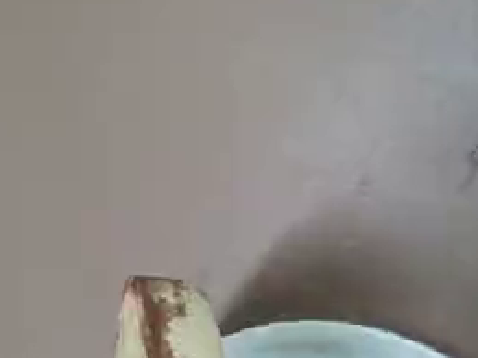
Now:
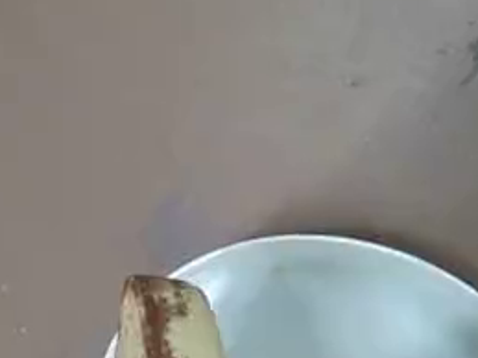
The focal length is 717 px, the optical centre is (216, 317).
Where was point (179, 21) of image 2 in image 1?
[193, 121]
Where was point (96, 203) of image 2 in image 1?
[112, 285]
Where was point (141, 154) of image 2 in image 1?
[155, 240]
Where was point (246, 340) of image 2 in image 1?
out of view
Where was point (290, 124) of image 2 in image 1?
[295, 216]
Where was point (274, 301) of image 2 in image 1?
out of view
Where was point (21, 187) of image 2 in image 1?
[40, 268]
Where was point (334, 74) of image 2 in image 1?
[336, 172]
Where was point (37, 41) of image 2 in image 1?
[60, 135]
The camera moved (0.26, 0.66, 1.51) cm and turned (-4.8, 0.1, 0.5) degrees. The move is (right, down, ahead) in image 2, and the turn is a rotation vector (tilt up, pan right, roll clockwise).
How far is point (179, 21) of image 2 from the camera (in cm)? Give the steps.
Match in image 1: (193, 121)
Lens distortion: small
Without the rotation = (193, 121) rotated by (4.8, -0.1, -0.5) degrees = (189, 55)
Parallax in y = 55 − 21 = 34 px
Pixels from centre = 55 − 317 = -262 px
Depth = (focal length × move down − pixels from centre × move ahead) ÷ parallax = (717 × 0.66 − (-262) × 1.51) ÷ 34 = (473.22 − (-395.62)) ÷ 34 = 868.84 ÷ 34 = 25.6 cm
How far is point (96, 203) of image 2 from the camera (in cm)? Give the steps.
Match in image 1: (112, 285)
Lens distortion: small
Without the rotation = (112, 285) rotated by (4.8, -0.1, -0.5) degrees = (109, 225)
Parallax in y = 225 − 203 = 22 px
Pixels from centre = 225 − 317 = -92 px
Depth = (focal length × move down − pixels from centre × move ahead) ÷ parallax = (717 × 0.66 − (-92) × 1.51) ÷ 22 = (473.22 − (-138.92)) ÷ 22 = 612.14 ÷ 22 = 27.8 cm
